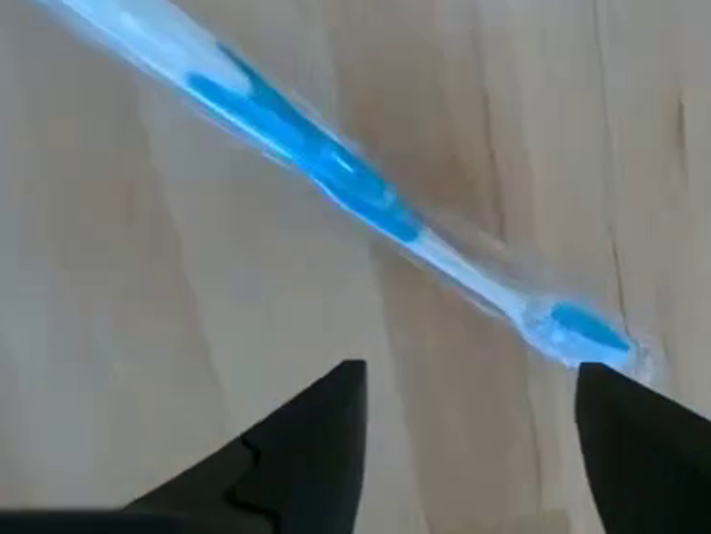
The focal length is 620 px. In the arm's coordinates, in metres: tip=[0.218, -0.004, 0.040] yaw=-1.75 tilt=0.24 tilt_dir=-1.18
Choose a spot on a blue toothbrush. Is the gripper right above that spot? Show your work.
Blue toothbrush: pixel (319, 163)
Where the gripper would land: (413, 305)
Offset right in the picture ≈ -0.024 m
Offset up in the picture ≈ 0.036 m
Picture right, in the arm's axes = (cos(yaw), sin(yaw)) = (cos(-1.75), sin(-1.75)) = (-0.178, -0.984)
Picture up, in the arm's axes = (-sin(yaw), cos(yaw)) = (0.984, -0.178)
Move = offset right × picture right + offset up × picture up = -0.024 × (-0.178, -0.984) + 0.036 × (0.984, -0.178) = (0.040, 0.017) m
New position = tip + move = (0.218, -0.004) + (0.040, 0.017) = (0.258, 0.013) m
Length of the move = √(0.040² + 0.017²) = 0.043 m
Lined up (within 0.02 m)? 0.043 ≥ 0.02, so no
